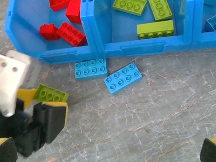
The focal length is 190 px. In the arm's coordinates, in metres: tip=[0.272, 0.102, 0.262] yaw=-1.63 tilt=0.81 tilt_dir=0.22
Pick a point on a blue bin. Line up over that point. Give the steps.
Blue bin: at (124, 46)
Where the gripper would land: (149, 140)
Offset right in the picture ≈ -0.025 m
Offset up in the picture ≈ 0.151 m
Picture right, in the arm's axes = (cos(yaw), sin(yaw)) = (cos(-1.63), sin(-1.63)) = (-0.059, -0.998)
Picture up, in the arm's axes = (-sin(yaw), cos(yaw)) = (0.998, -0.059)
Move = offset right × picture right + offset up × picture up = -0.025 × (-0.059, -0.998) + 0.151 × (0.998, -0.059) = (0.152, 0.016) m
Goal = tip + move = (0.272, 0.102) + (0.152, 0.016) = (0.424, 0.118) m
Length of the move = √(0.152² + 0.016²) = 0.153 m
Already lined up (within 0.02 m)? 0.153 ≥ 0.02, so no
